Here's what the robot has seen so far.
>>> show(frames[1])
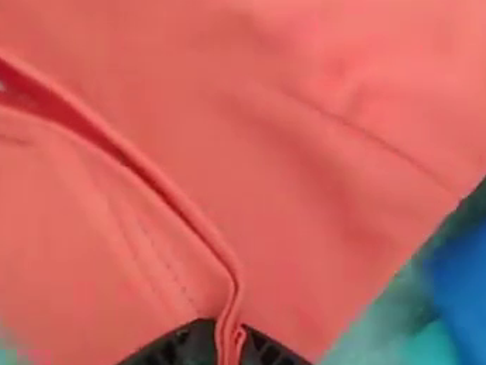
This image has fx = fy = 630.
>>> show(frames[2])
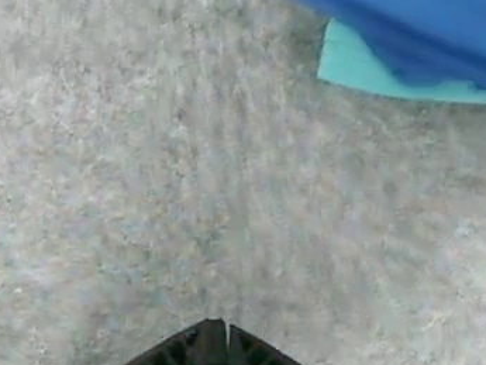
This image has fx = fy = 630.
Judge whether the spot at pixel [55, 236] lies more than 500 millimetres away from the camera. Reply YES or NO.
NO.

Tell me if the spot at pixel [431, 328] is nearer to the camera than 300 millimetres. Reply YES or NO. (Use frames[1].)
YES.

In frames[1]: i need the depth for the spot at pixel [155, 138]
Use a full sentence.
From the look of it, the spot at pixel [155, 138] is 193 millimetres from the camera.

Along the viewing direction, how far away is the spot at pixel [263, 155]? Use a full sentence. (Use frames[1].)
The camera sees the spot at pixel [263, 155] at a depth of 191 millimetres.

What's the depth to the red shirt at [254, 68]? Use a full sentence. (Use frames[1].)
The red shirt at [254, 68] has a depth from the camera of 188 millimetres.

